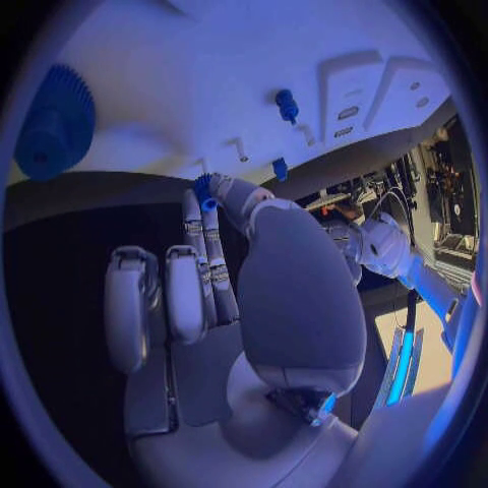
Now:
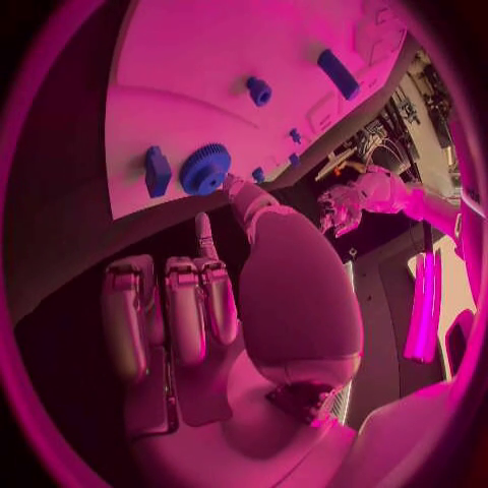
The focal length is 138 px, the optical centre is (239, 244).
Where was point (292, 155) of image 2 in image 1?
[278, 160]
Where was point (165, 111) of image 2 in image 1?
out of view
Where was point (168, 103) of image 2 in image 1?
out of view
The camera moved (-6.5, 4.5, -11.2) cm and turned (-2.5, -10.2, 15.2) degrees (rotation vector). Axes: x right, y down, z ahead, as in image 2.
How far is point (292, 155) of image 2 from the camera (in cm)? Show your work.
Match in image 1: (278, 160)
Lens distortion: too large to triangulate
Depth ≈ 27.9 cm
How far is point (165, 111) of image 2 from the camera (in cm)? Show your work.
Match in image 1: out of view, so can't triangulate
Depth ≈ 6.6 cm
